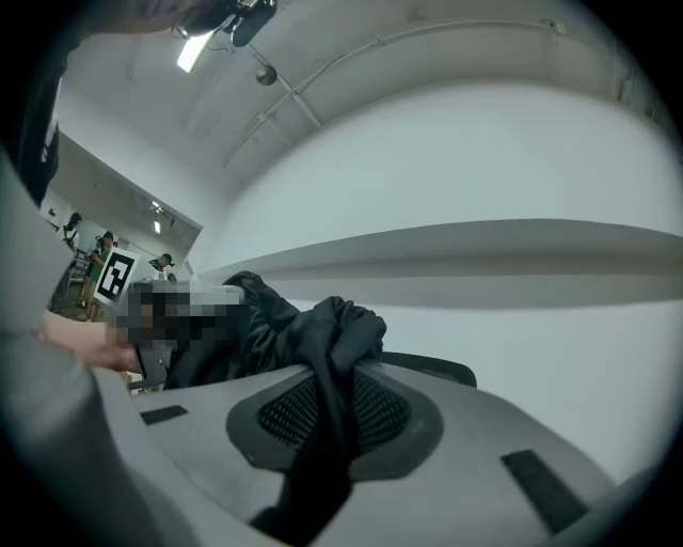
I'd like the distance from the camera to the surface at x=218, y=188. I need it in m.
1.90
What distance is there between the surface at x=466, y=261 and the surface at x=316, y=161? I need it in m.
0.93
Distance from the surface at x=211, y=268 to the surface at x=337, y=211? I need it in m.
1.29
